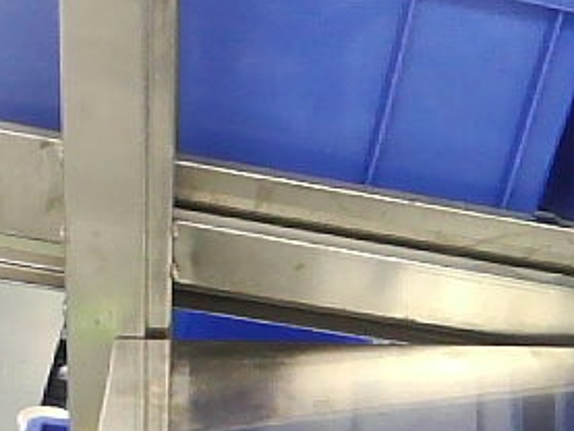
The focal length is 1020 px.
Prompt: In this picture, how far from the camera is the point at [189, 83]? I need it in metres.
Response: Around 0.698 metres.

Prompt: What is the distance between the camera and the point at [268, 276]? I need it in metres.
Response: Around 0.648 metres.

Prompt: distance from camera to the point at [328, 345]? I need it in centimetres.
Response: Around 63.7 centimetres.

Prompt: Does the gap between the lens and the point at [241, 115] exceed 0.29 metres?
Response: Yes.

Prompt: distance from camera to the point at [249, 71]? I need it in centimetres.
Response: Around 70.1 centimetres.

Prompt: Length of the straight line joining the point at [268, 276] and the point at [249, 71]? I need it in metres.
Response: Around 0.146 metres.

